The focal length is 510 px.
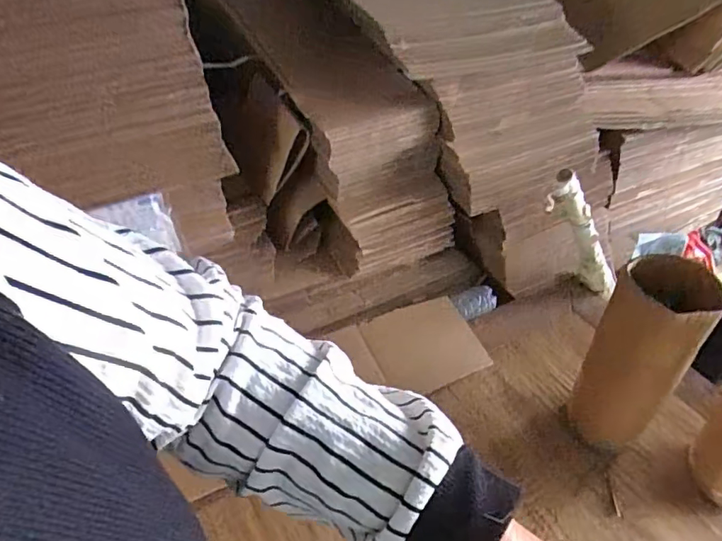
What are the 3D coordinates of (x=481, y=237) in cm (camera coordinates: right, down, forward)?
(22.7, -6.2, 94.8)

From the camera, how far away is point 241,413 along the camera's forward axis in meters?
0.300

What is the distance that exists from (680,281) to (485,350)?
1.200ft

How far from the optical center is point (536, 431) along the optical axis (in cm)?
79.8

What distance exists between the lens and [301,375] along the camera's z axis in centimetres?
31.1

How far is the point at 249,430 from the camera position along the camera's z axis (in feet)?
0.984

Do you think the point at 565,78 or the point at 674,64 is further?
the point at 674,64

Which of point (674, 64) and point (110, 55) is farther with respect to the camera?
point (674, 64)

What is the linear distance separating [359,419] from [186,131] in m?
0.564

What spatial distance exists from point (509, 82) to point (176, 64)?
0.476 metres

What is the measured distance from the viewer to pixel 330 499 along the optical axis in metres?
0.295

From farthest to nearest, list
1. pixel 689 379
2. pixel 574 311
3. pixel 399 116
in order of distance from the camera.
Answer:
pixel 574 311 → pixel 689 379 → pixel 399 116

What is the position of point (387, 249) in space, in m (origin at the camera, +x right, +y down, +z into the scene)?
(0.048, -0.037, 0.908)

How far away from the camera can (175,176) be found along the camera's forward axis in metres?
0.753

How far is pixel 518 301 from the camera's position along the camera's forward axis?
3.326 ft

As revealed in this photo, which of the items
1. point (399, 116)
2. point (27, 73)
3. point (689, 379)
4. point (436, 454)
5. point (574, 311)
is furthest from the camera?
point (574, 311)

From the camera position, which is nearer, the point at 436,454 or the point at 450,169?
the point at 436,454

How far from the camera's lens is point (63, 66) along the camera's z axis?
2.089ft

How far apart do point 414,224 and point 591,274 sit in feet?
1.332

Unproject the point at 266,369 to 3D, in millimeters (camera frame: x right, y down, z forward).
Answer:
(-56, 59, 311)

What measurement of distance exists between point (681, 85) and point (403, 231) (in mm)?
629

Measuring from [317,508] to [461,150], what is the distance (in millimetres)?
623

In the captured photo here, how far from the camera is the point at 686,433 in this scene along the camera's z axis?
786mm
